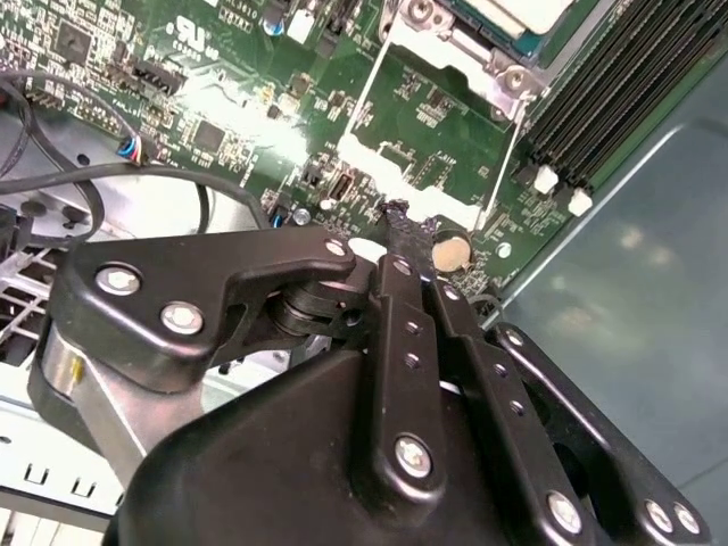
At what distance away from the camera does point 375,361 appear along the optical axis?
80 mm

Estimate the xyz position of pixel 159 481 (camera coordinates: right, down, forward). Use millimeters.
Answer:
(-23, 24, 51)

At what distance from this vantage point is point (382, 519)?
0.059 metres

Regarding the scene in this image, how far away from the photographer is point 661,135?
190mm

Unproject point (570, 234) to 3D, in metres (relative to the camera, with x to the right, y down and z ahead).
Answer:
(0.099, -0.017, 0.214)

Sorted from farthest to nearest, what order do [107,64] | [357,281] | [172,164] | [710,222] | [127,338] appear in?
[172,164]
[107,64]
[710,222]
[357,281]
[127,338]

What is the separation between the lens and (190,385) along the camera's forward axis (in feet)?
0.233

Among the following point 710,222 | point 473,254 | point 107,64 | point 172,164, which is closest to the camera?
point 710,222

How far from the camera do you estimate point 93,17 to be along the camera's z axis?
0.550 ft

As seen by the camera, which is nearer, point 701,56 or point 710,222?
point 710,222

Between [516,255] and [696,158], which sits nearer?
[696,158]

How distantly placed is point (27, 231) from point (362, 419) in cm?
16.2

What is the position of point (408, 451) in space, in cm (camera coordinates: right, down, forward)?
(0.7, 2.5, 6.3)

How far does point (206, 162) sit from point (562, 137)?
0.506 ft

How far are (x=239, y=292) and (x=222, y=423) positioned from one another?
0.110 ft

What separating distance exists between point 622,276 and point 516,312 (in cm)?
5.7

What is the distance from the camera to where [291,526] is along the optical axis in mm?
53

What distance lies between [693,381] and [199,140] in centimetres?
20.1

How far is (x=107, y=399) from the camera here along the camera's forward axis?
0.065 metres

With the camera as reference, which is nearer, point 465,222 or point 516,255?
point 465,222

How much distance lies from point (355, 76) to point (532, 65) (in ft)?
0.228

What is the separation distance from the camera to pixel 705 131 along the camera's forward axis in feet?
0.567

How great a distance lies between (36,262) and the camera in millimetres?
201
